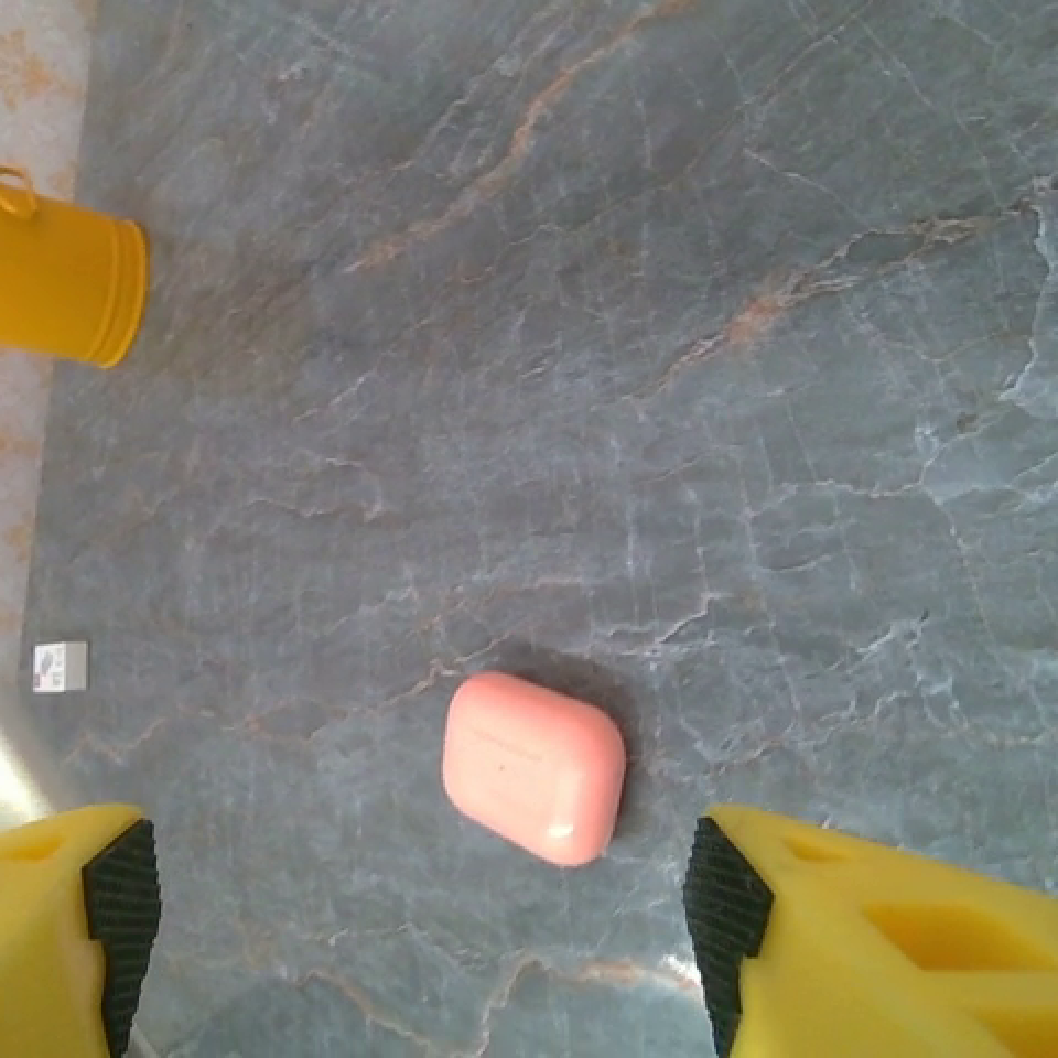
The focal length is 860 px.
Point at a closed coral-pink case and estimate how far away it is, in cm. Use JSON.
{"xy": [534, 765], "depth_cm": 23.5}
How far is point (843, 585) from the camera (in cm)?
19.7
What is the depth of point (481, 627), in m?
0.28
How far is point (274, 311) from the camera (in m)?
0.40
